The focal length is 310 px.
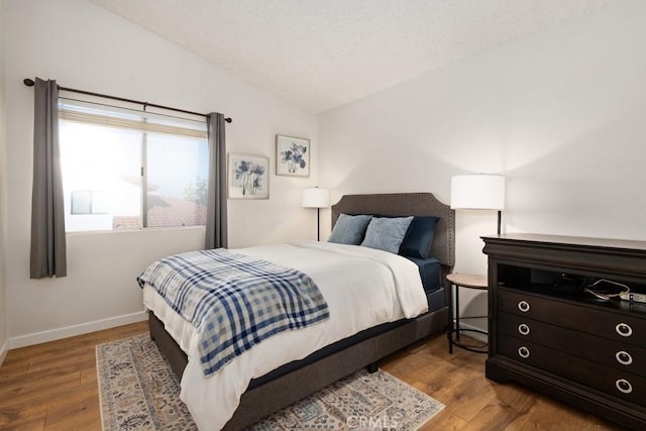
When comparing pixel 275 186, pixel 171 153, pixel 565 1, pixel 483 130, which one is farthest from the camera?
pixel 275 186

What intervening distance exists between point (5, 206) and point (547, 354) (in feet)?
13.4

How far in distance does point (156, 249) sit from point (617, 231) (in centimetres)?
388

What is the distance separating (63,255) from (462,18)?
12.4ft

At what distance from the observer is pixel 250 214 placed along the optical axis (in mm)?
3908

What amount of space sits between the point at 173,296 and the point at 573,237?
2.62 meters

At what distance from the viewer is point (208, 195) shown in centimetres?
344

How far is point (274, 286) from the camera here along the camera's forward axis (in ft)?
5.55

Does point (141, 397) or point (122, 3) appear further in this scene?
point (122, 3)

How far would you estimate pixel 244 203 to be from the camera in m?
3.86

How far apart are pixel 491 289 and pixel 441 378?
0.69m

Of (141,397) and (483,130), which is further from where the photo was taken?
(483,130)

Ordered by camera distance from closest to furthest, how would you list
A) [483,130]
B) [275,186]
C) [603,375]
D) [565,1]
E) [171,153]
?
[603,375] → [565,1] → [483,130] → [171,153] → [275,186]

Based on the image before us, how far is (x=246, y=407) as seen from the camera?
4.98ft

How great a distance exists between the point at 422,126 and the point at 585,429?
259 centimetres

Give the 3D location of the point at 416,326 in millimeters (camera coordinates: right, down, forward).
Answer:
(743, 883, 2461)

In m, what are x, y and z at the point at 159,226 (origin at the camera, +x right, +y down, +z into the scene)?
(-1.74, 0.12, 3.30)

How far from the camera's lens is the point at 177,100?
335cm

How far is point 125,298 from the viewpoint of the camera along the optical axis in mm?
3107

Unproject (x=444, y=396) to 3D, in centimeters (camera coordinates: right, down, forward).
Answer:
(75, 111, 190)

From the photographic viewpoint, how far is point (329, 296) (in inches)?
73.6

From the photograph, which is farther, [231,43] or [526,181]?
[231,43]

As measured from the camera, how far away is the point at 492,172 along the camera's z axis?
8.70ft
